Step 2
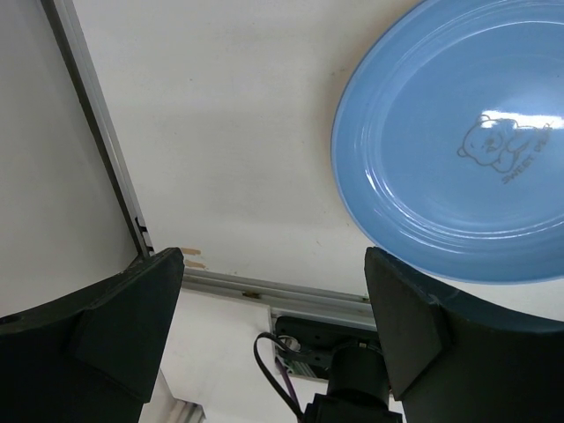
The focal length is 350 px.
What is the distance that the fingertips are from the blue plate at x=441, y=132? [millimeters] Around 150 mm
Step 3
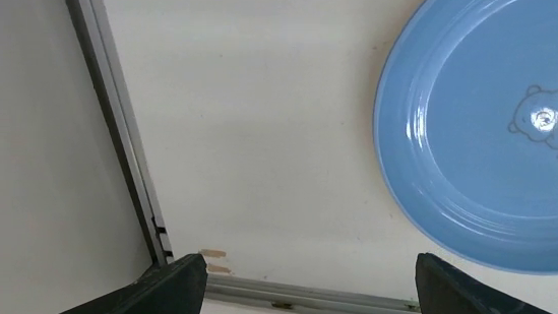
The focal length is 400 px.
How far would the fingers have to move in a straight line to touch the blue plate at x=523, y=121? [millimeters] Around 178 mm
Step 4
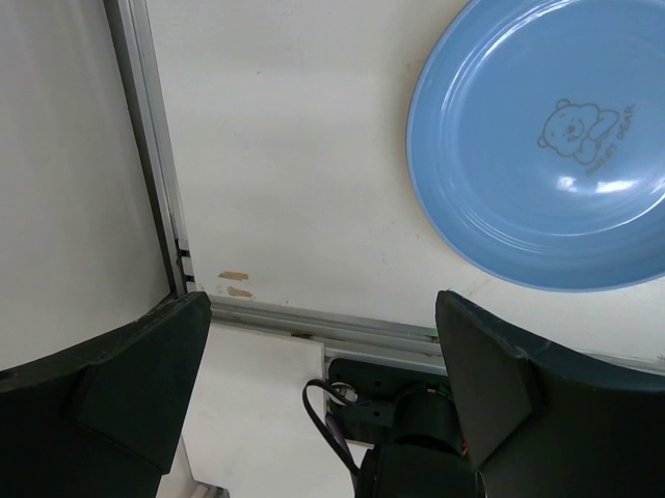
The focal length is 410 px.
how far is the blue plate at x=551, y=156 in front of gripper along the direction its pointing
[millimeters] Around 131 mm
